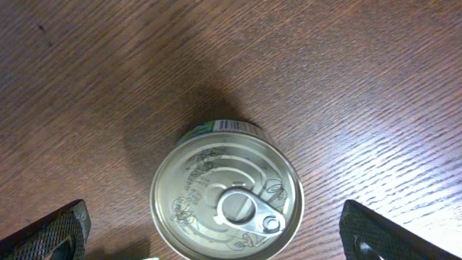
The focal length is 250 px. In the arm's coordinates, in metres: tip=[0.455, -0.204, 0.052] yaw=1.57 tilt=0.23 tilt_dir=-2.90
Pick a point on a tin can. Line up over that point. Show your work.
Tin can: at (227, 195)
Going straight down, the gripper lands at: (218, 182)
Offset right in the image: about 0.004 m
Offset up in the image: about -0.006 m
Image right, in the arm's axes = (cos(yaw), sin(yaw)) = (cos(1.57), sin(1.57)) = (0.001, 1.000)
Image up, in the arm's axes = (-sin(yaw), cos(yaw)) = (-1.000, 0.001)
Move = offset right * image right + offset up * image up = 0.004 * (0.001, 1.000) + (-0.006) * (-1.000, 0.001) = (0.006, 0.004) m
Target = tip + move = (0.455, -0.204) + (0.006, 0.004) = (0.461, -0.200) m
Length of the move = sqrt(0.006^2 + 0.004^2) = 0.007 m
Lined up to begin with (within 0.02 m)? 0.007 < 0.02, so yes
